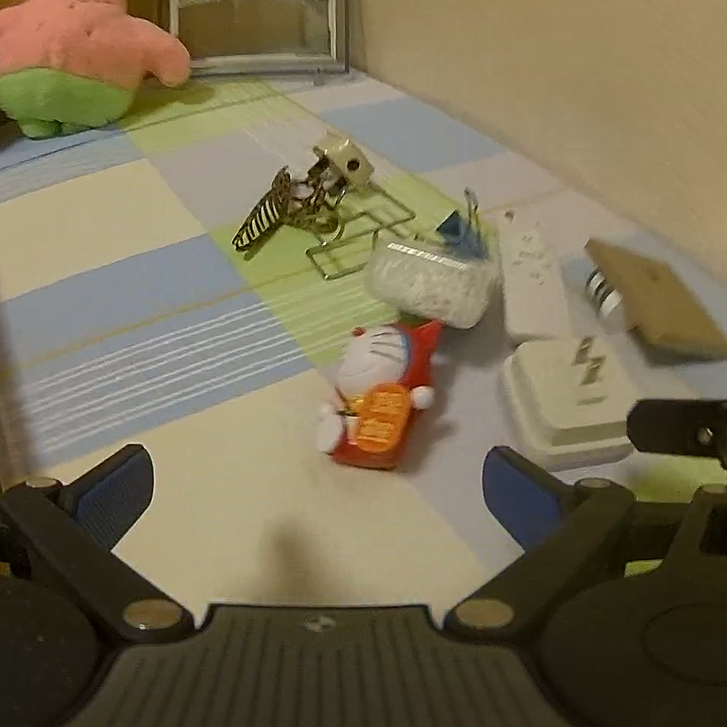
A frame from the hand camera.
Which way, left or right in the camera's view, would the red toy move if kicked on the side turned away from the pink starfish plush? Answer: left
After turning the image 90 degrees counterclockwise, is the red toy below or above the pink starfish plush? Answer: above
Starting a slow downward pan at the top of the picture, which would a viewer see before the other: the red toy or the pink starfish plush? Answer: the pink starfish plush
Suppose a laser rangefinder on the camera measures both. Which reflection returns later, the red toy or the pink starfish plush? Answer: the pink starfish plush
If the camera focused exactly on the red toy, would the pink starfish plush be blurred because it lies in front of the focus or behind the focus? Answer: behind the focus
